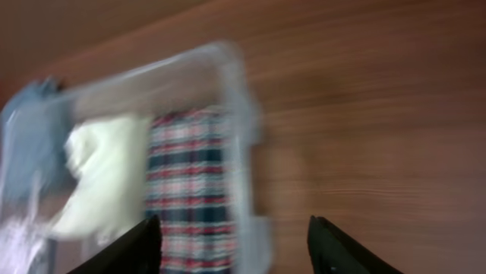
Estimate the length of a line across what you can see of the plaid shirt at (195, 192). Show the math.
Actual size ≈ 12.0 cm
Edges: (146, 197), (224, 190)
Size in pixels = √((224 − 146)² + (197 − 190)²) = 78 px
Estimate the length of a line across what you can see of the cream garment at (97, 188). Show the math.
Actual size ≈ 16.4 cm
Edges: (94, 232), (103, 119)
Size in pixels = √((103 − 94)² + (232 − 119)²) = 113 px
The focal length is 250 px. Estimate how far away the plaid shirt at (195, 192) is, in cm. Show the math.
Depth = focal length × actual size / size in pixels = 250 × 12.0 / 78 = 38.5 cm
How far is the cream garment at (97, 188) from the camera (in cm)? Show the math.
Depth = focal length × actual size / size in pixels = 250 × 16.4 / 113 = 36.3 cm
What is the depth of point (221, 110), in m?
0.387
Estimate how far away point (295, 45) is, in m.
0.368
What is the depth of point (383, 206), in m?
0.289
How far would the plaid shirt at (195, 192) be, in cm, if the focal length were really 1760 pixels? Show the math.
Depth = focal length × actual size / size in pixels = 1760 × 12.0 / 78 = 270.8 cm
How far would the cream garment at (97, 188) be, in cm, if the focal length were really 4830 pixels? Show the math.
Depth = focal length × actual size / size in pixels = 4830 × 16.4 / 113 = 701.0 cm
